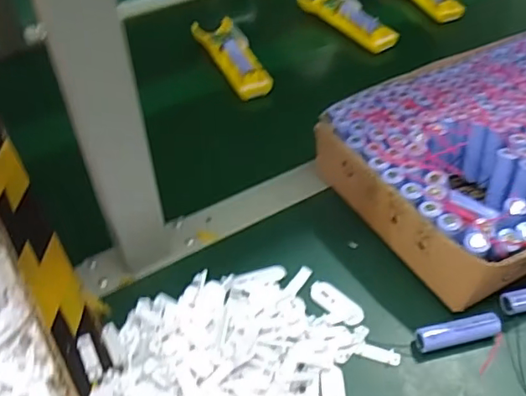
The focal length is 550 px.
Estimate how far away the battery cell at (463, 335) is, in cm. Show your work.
Opposite edges: (415, 342), (501, 321)
Physical size ≈ 6.9 cm
Size in the image = √((501 - 415)² + (342 - 321)²) = 89 px
Depth = focal length × physical size / size in the image = 550 × 6.9 / 89 = 42.6 cm
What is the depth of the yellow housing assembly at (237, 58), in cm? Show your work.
Opposite edges: (196, 21), (254, 98)
Physical size ≈ 12.6 cm
Size in the image = √((254 - 196)² + (98 - 21)²) = 96 px
Depth = focal length × physical size / size in the image = 550 × 12.6 / 96 = 72.2 cm
